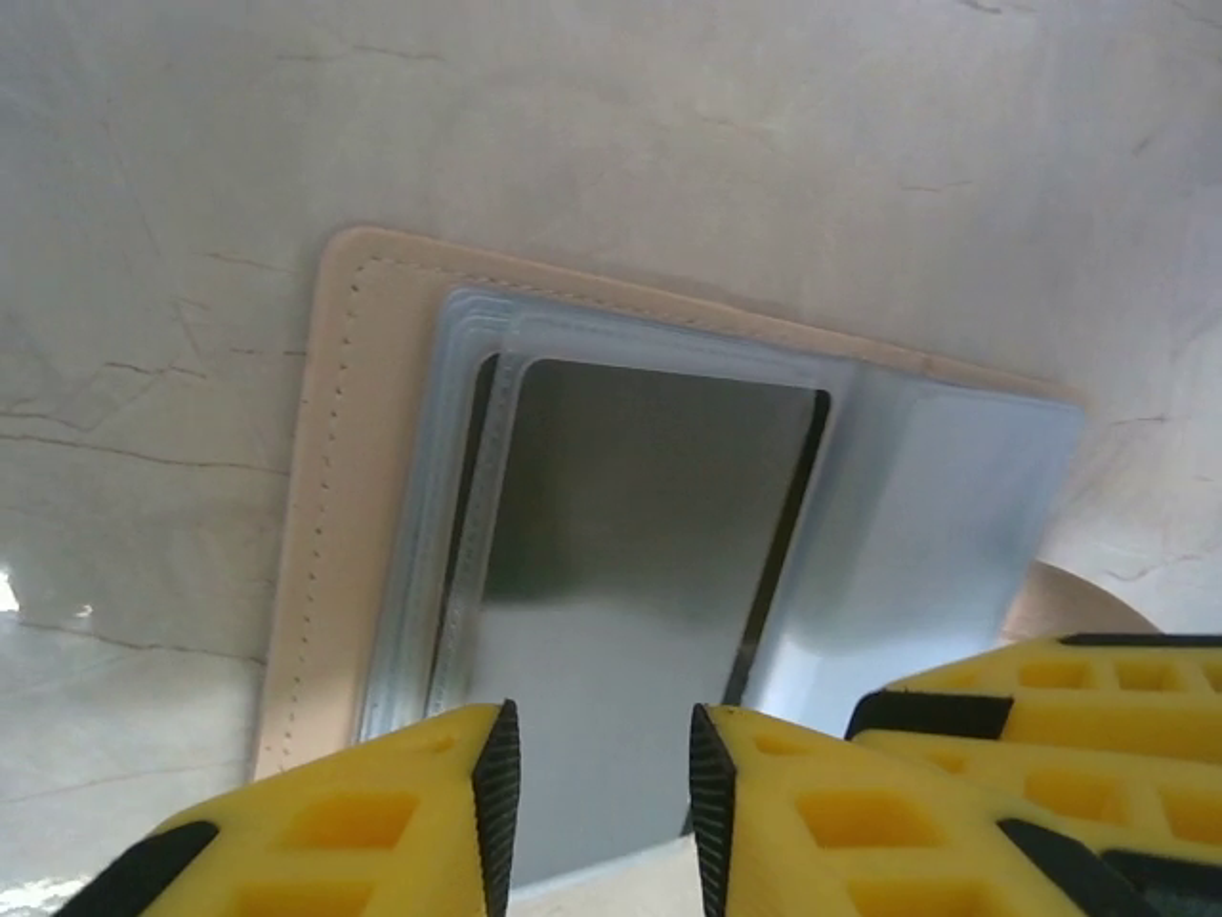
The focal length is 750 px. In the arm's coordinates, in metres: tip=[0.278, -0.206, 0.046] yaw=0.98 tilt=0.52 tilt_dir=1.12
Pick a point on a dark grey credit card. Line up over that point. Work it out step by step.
Dark grey credit card: at (631, 554)
Spot straight below the gripper: (535, 658)
Error right in the image ≈ 0.016 m
Error up in the image ≈ 0.013 m
Image right, in the arm's axes = (cos(yaw), sin(yaw)) = (cos(0.98), sin(0.98)) = (0.557, 0.830)
Image up, in the arm's axes = (-sin(yaw), cos(yaw)) = (-0.830, 0.557)
Move = error right × image right + error up × image up = 0.016 × (0.557, 0.830) + 0.013 × (-0.830, 0.557) = (-0.002, 0.021) m
Target = tip + move = (0.278, -0.206) + (-0.002, 0.021) = (0.276, -0.185) m
Distance to move = √((-0.002)² + 0.021²) = 0.021 m
Lined up before moving (within 0.02 m)? 0.021 ≥ 0.02, so no
